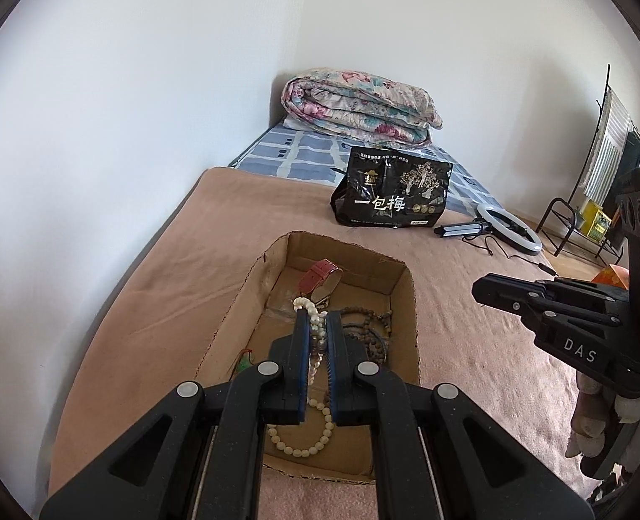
<question>how far away is the spot at pixel (365, 267) from the camera in this shot</question>
<answer>13.2 in</answer>
<question>how far past the spot at pixel (167, 347) is the spot at pixel (385, 41), depth-wise</question>
<answer>33.3 in</answer>
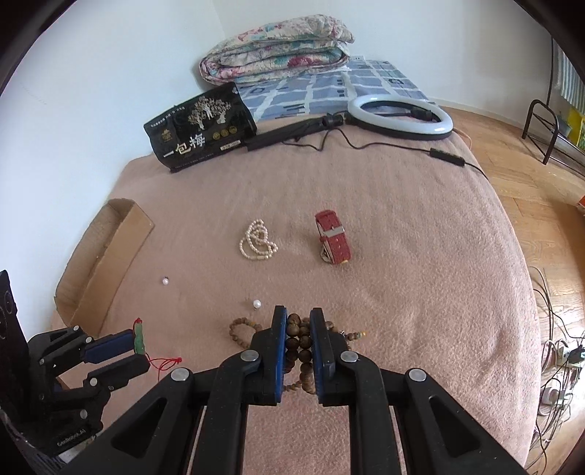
<question>how far away is the spot at pixel (252, 434) from the camera in this shot</question>
<answer>6.4 in</answer>
<question>how far past the spot at pixel (422, 301) is the spot at pixel (462, 155), depth-wise</question>
<answer>4.3 in</answer>
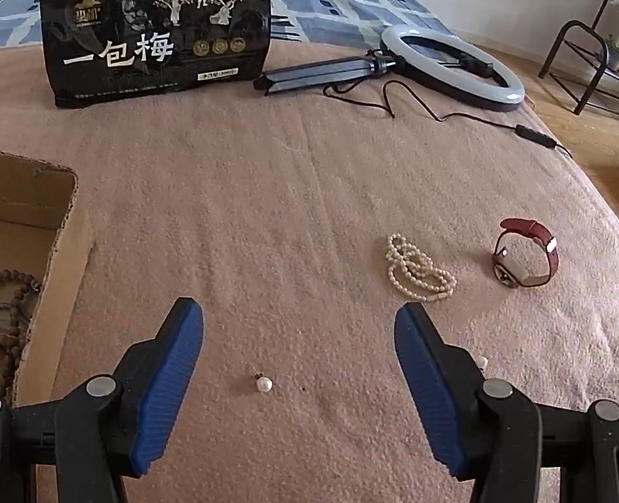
<question>how far away is the spot at pixel (564, 350) from the camera in this shot</question>
<answer>11.1 in</answer>
<question>how far past the spot at pixel (31, 430) is the spot at pixel (513, 224), depth-wise</question>
<answer>9.3 in</answer>
